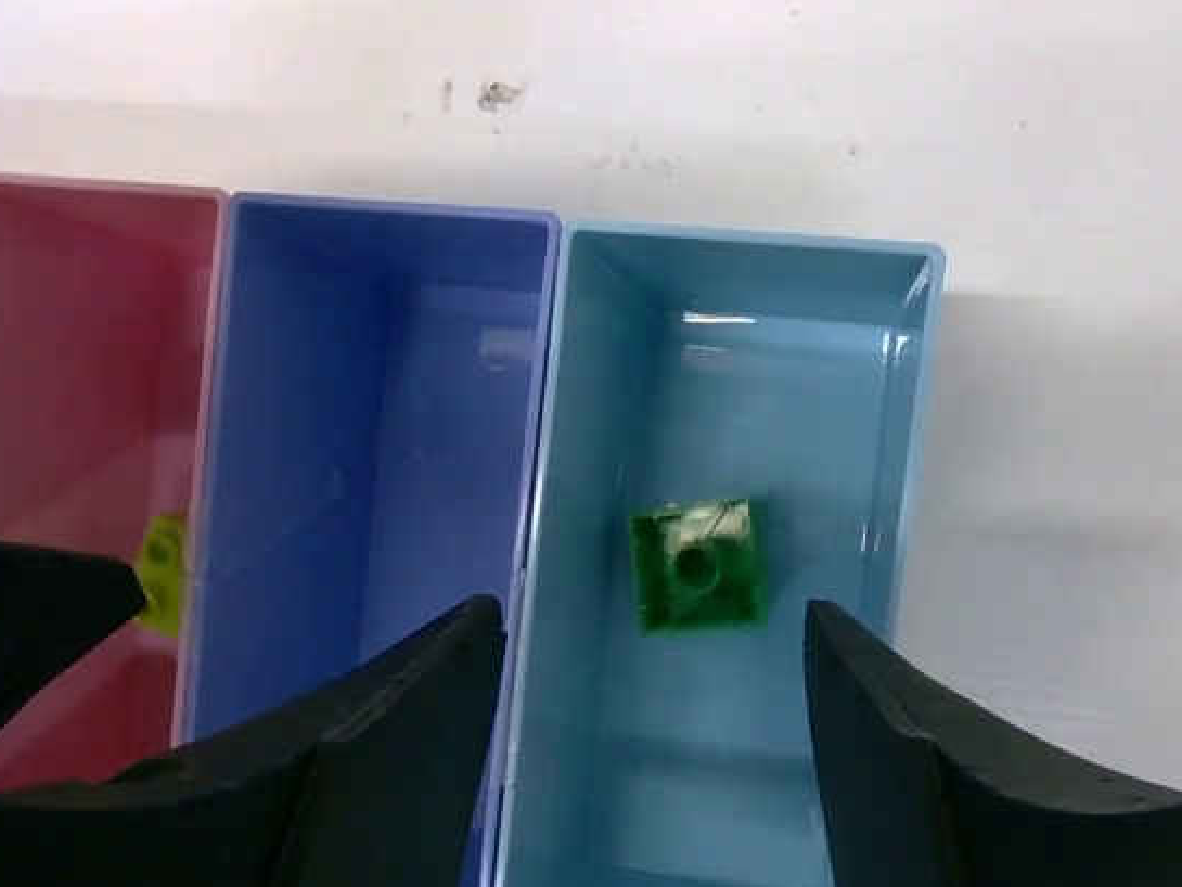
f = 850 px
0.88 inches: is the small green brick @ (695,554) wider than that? yes
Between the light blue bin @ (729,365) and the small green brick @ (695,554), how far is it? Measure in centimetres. 5.4 centimetres
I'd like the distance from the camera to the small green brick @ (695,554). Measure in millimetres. 215 millimetres
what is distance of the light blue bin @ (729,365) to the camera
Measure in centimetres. 23.2 centimetres
